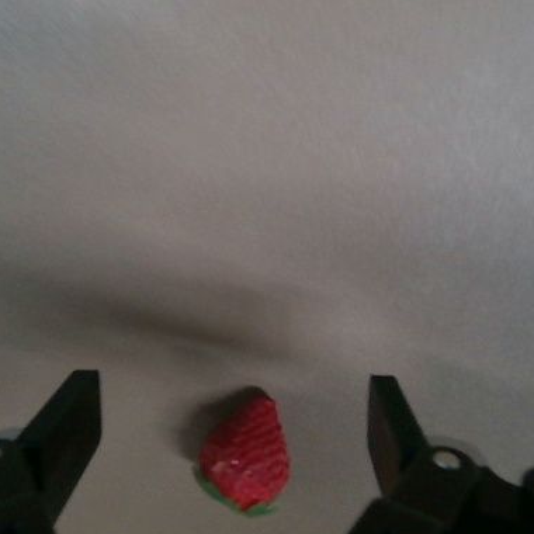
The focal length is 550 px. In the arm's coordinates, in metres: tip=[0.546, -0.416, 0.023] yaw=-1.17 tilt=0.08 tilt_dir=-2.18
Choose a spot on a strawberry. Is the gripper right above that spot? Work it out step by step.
Strawberry: pixel (243, 457)
Spot straight below the gripper: (235, 373)
Offset right in the image: about 0.002 m
Offset up in the image: about -0.026 m
Image right, in the arm's axes = (cos(yaw), sin(yaw)) = (cos(-1.17), sin(-1.17)) = (0.390, -0.921)
Image up, in the arm's axes = (-sin(yaw), cos(yaw)) = (0.921, 0.390)
Move = offset right * image right + offset up * image up = 0.002 * (0.390, -0.921) + (-0.026) * (0.921, 0.390) = (-0.023, -0.012) m
Goal = tip + move = (0.546, -0.416) + (-0.023, -0.012) = (0.523, -0.428) m
Length of the move = sqrt((-0.023)^2 + (-0.012)^2) = 0.026 m
Lined up (within 0.02 m)? 0.026 >= 0.02, so no
